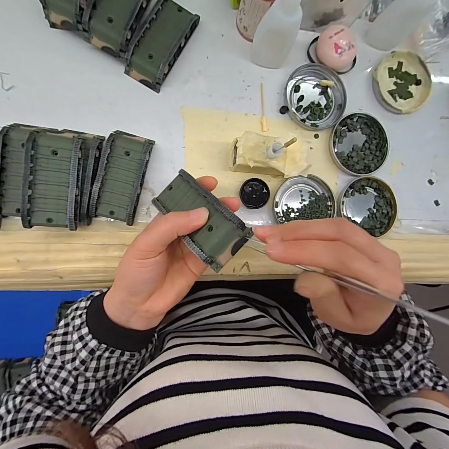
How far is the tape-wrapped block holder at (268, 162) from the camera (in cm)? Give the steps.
Opposite edges: (232, 155), (308, 164)
Real size ≈ 8.7 cm
Apparent size = √((308 − 232)² + (164 − 155)²) = 77 px
Focal length ≈ 230 px
Distance from the camera = focal length × real size / apparent size = 230 × 8.7 / 77 = 26.0 cm
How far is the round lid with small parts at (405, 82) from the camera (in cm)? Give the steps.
Opposite edges: (402, 50), (402, 114)
Real size ≈ 8.5 cm
Apparent size = 114 − 50 = 64 px
Distance from the camera = focal length × real size / apparent size = 230 × 8.5 / 64 = 30.5 cm
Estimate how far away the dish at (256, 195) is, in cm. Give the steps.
Opposite edges: (254, 178), (254, 209)
Real size ≈ 3.8 cm
Apparent size = 209 − 178 = 31 px
Distance from the camera = focal length × real size / apparent size = 230 × 3.8 / 31 = 28.2 cm
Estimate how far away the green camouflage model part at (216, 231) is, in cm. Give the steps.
Opposite edges: (165, 187), (236, 253)
Real size ≈ 8.2 cm
Apparent size = √((236 − 165)² + (253 − 187)²) = 97 px
Distance from the camera = focal length × real size / apparent size = 230 × 8.2 / 97 = 19.4 cm
